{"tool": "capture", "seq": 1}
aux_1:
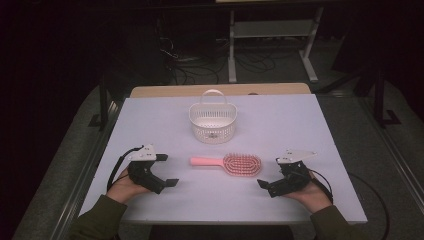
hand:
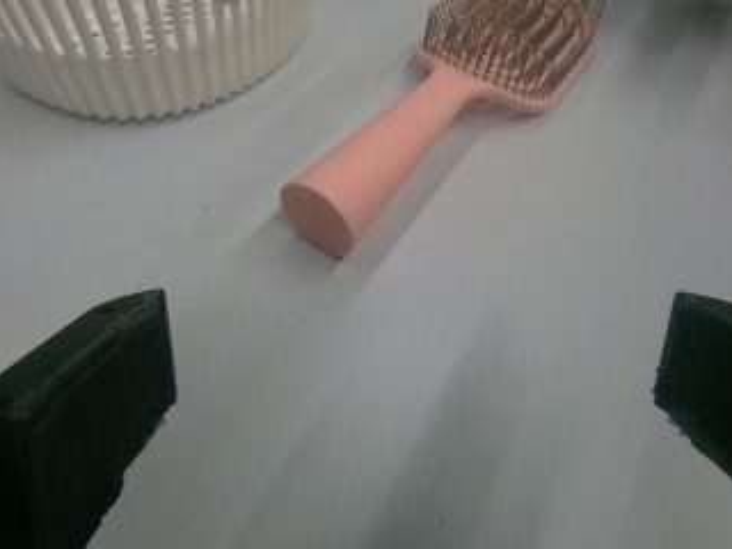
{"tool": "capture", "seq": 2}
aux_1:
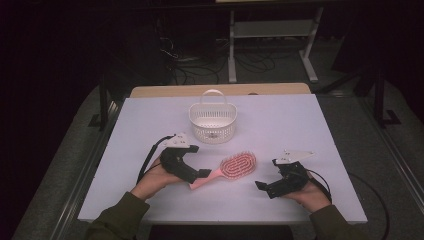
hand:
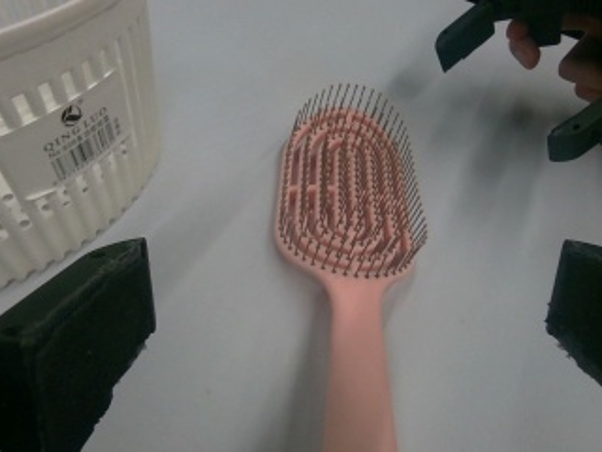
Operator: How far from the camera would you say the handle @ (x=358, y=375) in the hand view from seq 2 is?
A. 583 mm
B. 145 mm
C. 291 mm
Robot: B. 145 mm
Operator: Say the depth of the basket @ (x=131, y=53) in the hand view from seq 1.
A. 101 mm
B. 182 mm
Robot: B. 182 mm
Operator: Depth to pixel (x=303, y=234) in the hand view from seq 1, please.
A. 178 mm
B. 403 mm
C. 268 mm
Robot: A. 178 mm
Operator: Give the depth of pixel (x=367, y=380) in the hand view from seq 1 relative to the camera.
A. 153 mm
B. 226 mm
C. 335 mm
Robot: A. 153 mm
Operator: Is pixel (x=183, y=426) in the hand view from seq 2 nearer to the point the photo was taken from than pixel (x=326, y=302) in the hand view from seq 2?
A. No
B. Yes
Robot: B. Yes
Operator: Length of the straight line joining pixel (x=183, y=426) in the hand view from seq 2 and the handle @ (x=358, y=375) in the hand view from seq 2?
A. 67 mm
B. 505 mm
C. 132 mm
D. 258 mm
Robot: A. 67 mm
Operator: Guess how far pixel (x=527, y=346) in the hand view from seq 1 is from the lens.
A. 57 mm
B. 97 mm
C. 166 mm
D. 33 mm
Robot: C. 166 mm
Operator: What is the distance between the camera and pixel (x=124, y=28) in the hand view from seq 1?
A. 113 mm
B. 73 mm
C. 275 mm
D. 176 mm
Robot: D. 176 mm
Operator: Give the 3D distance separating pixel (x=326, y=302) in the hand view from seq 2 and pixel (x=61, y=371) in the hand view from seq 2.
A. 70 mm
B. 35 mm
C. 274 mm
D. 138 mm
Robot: D. 138 mm
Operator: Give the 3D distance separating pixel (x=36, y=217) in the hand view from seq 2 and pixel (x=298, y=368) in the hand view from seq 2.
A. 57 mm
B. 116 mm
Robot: B. 116 mm
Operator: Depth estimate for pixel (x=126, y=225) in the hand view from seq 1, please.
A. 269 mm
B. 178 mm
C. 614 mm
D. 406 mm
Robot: B. 178 mm
